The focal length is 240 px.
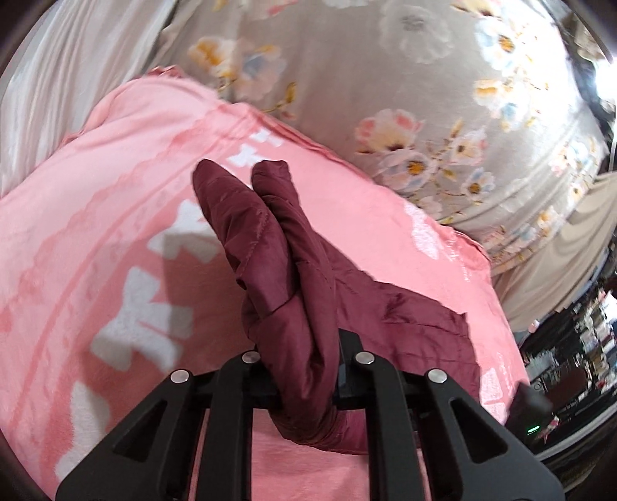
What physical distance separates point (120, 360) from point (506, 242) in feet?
4.391

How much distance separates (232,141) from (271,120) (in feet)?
0.582

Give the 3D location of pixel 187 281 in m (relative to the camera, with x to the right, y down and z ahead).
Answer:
(-0.140, 0.037, 0.247)

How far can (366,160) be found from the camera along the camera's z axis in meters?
0.722

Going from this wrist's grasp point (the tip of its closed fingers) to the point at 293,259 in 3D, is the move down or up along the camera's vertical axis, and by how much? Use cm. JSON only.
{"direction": "up", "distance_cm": 3.1}

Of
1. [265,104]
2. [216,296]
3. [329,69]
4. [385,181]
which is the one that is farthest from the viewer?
[385,181]

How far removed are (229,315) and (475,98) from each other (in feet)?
2.776

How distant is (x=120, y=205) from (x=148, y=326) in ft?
0.639

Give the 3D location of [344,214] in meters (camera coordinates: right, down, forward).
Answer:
(0.088, -0.086, 0.568)

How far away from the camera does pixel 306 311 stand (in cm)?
8.7

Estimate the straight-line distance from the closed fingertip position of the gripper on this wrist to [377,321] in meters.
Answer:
0.210

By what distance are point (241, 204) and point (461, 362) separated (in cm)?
40.9

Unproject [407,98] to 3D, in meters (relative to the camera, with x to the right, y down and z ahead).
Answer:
(0.278, -0.423, 0.524)

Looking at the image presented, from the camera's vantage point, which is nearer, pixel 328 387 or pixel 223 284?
pixel 328 387

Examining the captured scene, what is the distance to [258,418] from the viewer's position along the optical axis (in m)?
0.182

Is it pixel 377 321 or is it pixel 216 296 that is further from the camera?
pixel 377 321

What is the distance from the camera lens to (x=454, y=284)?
63.1cm

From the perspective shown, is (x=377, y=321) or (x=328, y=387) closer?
(x=328, y=387)

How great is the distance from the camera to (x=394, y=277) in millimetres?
482

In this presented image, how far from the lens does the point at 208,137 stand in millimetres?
466

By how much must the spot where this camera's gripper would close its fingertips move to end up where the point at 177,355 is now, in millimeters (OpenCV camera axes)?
(-125, 67, 55)

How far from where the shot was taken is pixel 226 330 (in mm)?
229

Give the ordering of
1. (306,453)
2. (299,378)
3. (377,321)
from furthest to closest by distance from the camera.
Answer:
(377,321) → (306,453) → (299,378)

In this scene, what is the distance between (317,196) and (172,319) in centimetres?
43.7

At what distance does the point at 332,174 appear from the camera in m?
0.666

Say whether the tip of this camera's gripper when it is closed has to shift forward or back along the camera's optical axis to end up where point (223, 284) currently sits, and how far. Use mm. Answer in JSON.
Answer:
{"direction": "forward", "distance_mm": 137}

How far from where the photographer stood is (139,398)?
0.444 ft
